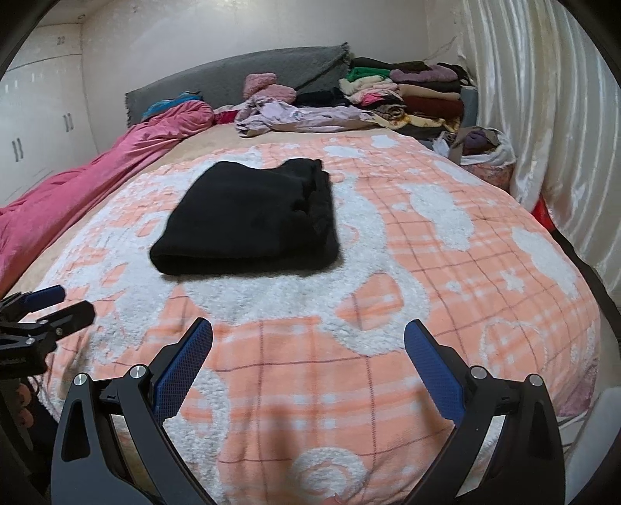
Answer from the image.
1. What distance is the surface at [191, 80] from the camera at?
roughly 60.0 inches
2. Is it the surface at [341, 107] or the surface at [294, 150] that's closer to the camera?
the surface at [294, 150]
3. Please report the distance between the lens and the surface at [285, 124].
roughly 33.5 inches
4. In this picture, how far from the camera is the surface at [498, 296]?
roughly 7.2 inches
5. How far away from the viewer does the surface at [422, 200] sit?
roughly 12.8 inches
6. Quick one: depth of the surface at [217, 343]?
roughly 7.1 inches
